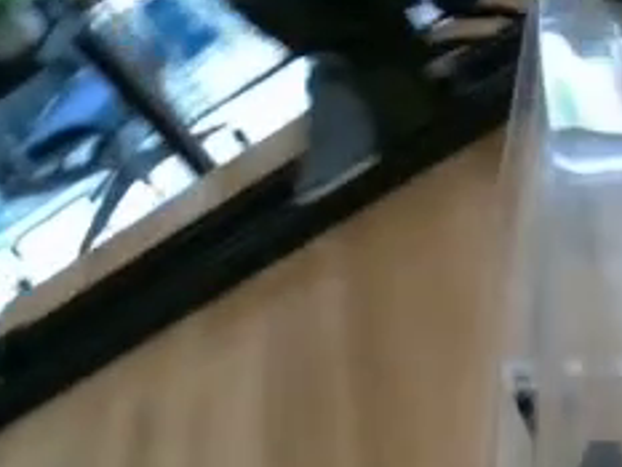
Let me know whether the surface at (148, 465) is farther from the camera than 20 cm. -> Yes.
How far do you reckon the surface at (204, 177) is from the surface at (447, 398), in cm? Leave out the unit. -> 34.7
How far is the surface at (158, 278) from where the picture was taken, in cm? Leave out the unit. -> 59.1
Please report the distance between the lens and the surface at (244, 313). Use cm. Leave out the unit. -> 52.2
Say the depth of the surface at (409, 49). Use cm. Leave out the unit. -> 49.1
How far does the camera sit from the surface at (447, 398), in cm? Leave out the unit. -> 36.4
